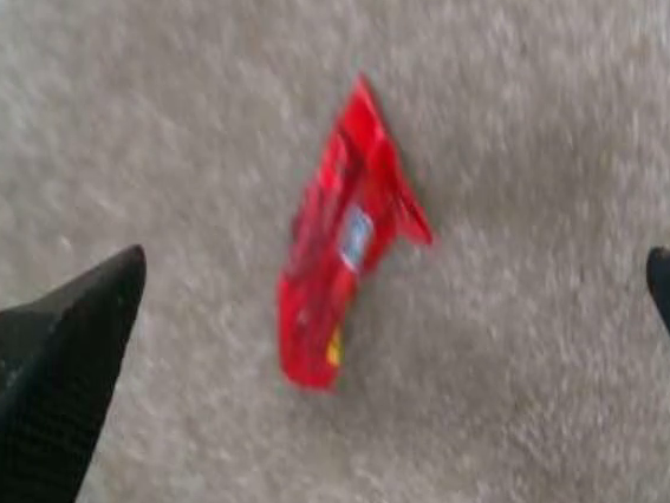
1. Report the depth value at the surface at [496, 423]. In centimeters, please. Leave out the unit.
21.5
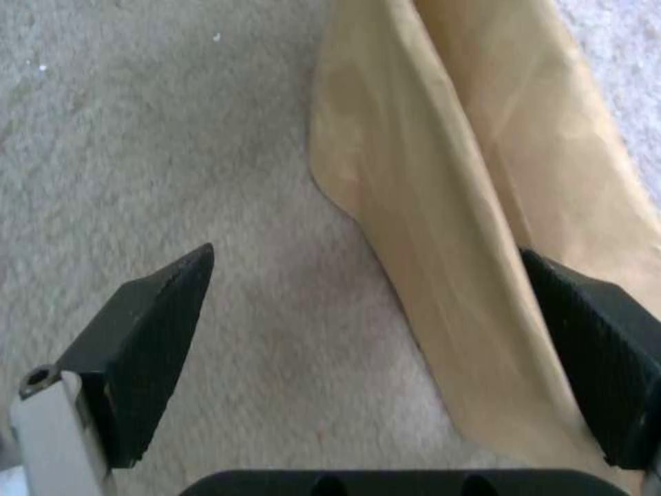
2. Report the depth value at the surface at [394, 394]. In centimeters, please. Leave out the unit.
14.8
